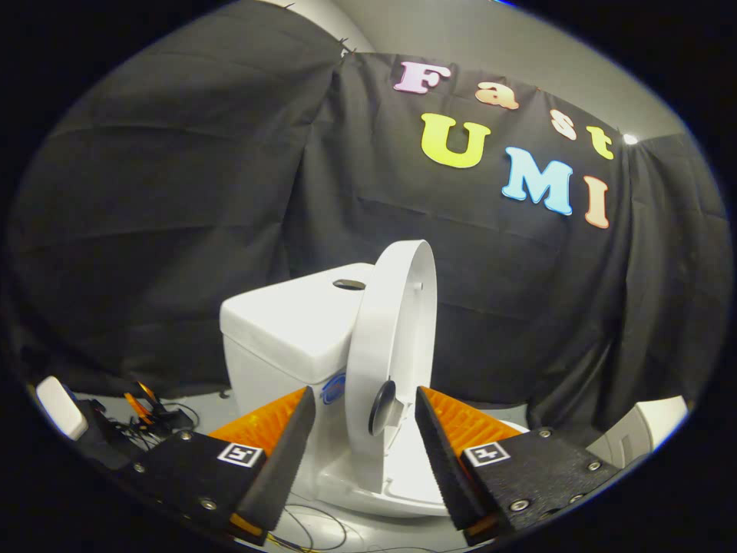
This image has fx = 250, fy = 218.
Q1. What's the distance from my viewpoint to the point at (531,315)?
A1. Roughly 36.3 inches from the viewpoint.

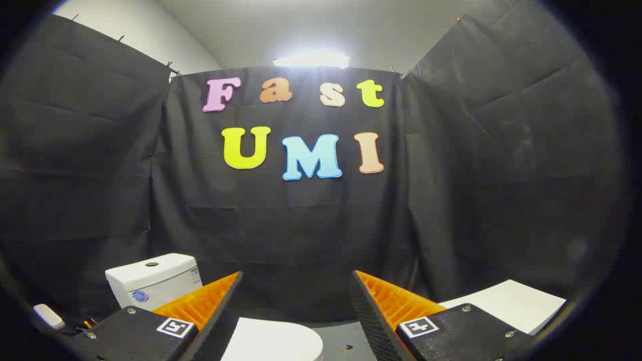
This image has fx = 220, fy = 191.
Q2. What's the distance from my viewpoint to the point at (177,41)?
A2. Roughly 68.4 inches from the viewpoint.

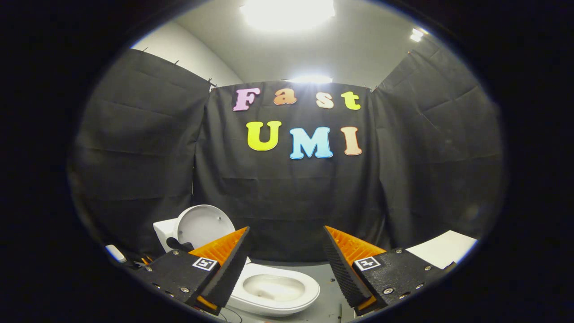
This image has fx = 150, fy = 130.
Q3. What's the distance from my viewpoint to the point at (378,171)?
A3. Roughly 41.1 inches from the viewpoint.

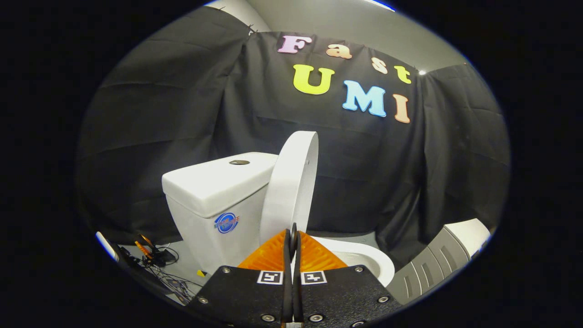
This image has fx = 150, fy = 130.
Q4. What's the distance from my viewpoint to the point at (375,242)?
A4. Roughly 39.7 inches from the viewpoint.

